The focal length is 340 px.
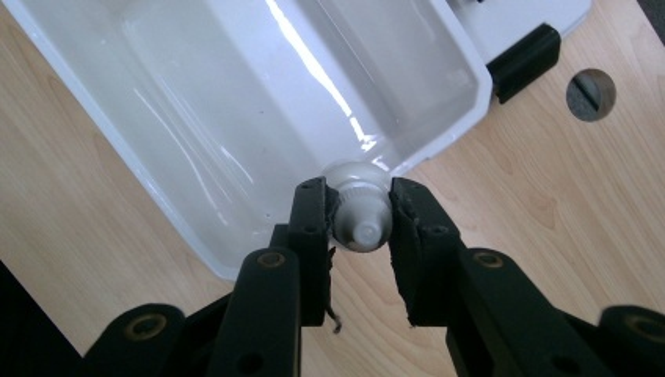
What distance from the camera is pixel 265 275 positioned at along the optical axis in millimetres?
67

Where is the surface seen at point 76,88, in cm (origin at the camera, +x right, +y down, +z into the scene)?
(-12.0, -4.7, 15.9)

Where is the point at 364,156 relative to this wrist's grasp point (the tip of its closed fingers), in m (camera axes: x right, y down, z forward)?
(0.020, -0.035, 0.189)

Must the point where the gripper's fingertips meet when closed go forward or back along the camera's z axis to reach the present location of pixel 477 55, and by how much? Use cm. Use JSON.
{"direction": "forward", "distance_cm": 6.3}

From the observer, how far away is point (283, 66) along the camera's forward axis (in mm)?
293

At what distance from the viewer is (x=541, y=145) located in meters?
0.315

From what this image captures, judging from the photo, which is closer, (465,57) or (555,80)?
(465,57)

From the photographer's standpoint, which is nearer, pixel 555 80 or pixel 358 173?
pixel 358 173

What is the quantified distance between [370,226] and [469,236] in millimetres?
252

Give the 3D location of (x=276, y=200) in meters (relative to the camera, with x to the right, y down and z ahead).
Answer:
(-0.048, 0.011, 0.298)

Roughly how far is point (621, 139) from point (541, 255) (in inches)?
5.28

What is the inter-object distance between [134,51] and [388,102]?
0.718 ft

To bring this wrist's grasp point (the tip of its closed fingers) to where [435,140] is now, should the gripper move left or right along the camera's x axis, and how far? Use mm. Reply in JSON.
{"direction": "right", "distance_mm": 46}

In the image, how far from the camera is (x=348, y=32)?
29.2 cm

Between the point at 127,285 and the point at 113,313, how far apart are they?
2.8 centimetres

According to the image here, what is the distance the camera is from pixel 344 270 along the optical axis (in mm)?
306

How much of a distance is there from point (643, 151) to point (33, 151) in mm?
549

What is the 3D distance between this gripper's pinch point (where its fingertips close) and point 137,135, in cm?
14.1

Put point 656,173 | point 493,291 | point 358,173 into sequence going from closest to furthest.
point 493,291, point 358,173, point 656,173

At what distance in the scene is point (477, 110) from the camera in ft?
0.587

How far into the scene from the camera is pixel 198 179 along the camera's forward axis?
291 mm

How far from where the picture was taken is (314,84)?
0.969ft

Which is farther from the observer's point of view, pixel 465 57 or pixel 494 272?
pixel 465 57

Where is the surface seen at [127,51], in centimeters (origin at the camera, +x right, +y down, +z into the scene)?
(-16.9, -11.3, 28.0)

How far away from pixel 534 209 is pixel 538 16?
0.173m

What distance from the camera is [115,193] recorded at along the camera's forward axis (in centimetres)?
29.0

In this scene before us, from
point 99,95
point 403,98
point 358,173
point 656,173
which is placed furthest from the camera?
point 656,173
